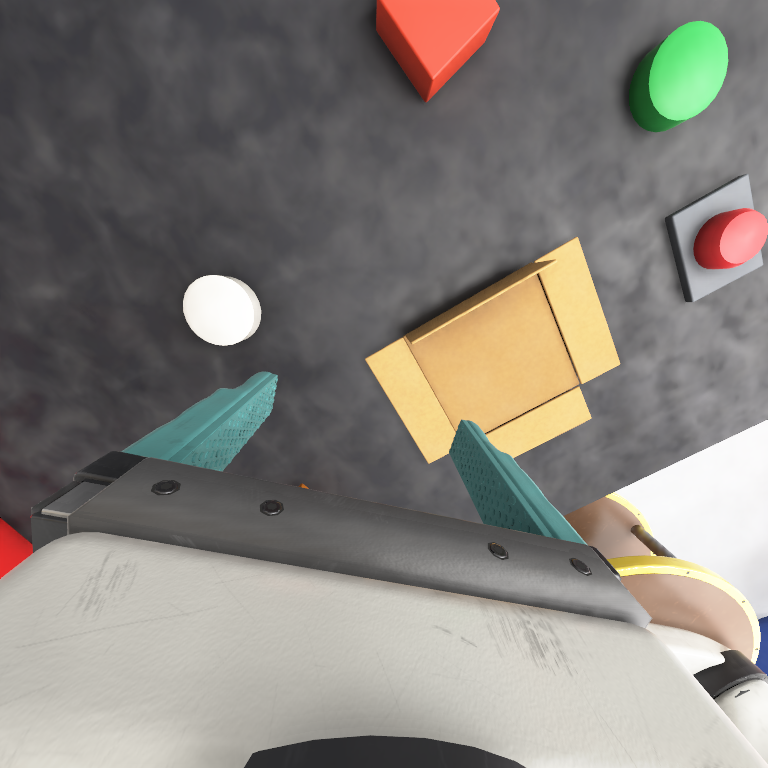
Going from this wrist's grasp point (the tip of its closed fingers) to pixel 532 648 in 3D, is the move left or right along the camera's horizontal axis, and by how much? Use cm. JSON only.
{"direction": "right", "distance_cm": 3.3}

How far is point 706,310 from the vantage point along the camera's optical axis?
1.170ft

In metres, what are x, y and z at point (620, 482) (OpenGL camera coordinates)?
(0.326, -0.136, -0.422)

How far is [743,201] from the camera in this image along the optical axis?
0.31 m

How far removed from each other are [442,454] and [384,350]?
0.15m

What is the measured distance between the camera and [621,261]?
33.6cm

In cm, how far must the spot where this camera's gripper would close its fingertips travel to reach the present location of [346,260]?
20.6

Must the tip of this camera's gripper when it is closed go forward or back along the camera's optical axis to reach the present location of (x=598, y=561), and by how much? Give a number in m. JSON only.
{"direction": "back", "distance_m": 0.110}

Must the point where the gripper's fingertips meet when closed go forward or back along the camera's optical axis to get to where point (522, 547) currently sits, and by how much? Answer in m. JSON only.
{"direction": "back", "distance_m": 0.112}

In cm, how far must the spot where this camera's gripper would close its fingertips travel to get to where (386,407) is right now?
19.0

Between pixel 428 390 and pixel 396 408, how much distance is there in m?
0.04

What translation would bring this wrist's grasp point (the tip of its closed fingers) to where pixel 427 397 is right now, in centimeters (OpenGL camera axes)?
(6.2, 0.3, -18.2)

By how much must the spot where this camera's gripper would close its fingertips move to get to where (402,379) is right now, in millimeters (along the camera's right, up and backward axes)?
(31, 24, -174)

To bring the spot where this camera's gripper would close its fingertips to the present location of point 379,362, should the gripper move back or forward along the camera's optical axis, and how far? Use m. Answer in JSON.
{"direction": "forward", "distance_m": 0.167}

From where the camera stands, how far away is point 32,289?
318 mm

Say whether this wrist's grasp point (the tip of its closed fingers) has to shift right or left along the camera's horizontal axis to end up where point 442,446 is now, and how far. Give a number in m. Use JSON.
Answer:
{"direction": "right", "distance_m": 0.084}

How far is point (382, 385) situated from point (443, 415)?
0.08m

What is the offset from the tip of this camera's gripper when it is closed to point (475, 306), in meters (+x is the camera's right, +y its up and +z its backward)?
(0.097, 0.093, -0.107)

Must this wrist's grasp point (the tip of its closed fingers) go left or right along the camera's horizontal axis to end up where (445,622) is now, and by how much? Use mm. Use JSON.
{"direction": "right", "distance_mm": 20}

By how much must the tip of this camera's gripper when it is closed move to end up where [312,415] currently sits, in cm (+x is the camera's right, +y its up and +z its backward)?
(-7.7, -1.9, -18.8)
